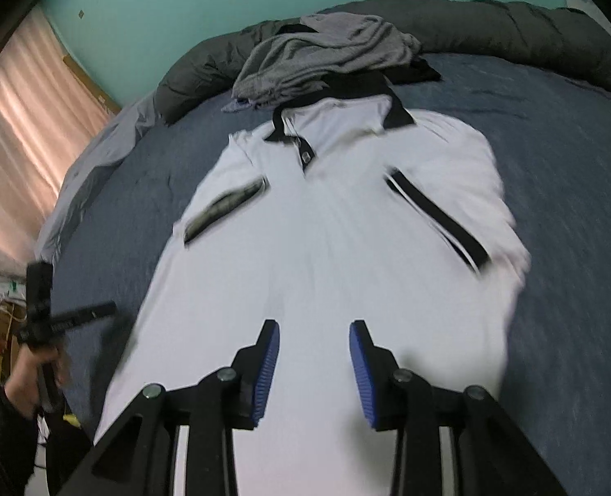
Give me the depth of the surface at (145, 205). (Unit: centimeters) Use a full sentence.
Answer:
The surface at (145, 205) appears at a camera distance of 47.9 cm.
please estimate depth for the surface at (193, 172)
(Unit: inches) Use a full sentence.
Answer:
Looking through the camera, the surface at (193, 172) is about 18.1 in away.
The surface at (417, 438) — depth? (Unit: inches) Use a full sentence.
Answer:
The camera is separated from the surface at (417, 438) by 1.8 in.
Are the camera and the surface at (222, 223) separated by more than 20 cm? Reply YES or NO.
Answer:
YES
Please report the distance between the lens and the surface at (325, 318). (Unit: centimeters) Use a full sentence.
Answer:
The camera is separated from the surface at (325, 318) by 20.5 cm.
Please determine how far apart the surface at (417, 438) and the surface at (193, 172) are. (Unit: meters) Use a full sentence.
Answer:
The real-world distance between the surface at (417, 438) and the surface at (193, 172) is approximately 0.527 m.
